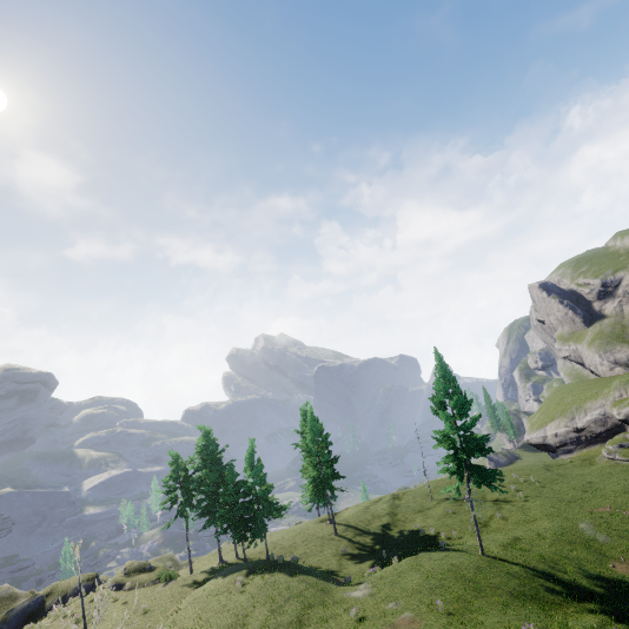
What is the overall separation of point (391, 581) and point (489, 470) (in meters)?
10.2

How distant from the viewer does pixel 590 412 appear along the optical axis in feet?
159

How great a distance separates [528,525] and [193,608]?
91.1 ft

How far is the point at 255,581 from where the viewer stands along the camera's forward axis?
101ft

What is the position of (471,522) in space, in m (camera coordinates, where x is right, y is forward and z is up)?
(15.22, 36.61, -19.78)

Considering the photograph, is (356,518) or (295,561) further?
(356,518)

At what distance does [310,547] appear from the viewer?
40.4m

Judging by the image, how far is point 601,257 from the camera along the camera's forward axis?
70.8 meters

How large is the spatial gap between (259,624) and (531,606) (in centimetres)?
1618

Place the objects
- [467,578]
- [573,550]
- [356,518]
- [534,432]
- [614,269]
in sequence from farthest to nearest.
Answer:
[614,269] → [534,432] → [356,518] → [573,550] → [467,578]

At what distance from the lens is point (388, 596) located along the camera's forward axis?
25.1m

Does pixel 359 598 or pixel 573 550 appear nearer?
pixel 359 598

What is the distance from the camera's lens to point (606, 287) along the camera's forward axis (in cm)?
6385

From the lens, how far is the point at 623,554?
87.0ft

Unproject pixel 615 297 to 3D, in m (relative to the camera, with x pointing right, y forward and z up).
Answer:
(53.02, 62.67, 3.11)

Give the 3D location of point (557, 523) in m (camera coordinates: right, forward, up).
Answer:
(20.65, 31.76, -17.55)

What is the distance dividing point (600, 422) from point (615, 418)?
184cm

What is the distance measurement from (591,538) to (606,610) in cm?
831

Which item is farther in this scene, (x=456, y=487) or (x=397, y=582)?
(x=456, y=487)

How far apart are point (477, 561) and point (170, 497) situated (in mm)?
31765

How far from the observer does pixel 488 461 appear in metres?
76.1

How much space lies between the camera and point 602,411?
47.2 m

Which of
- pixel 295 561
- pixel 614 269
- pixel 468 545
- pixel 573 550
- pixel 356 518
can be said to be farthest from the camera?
pixel 614 269
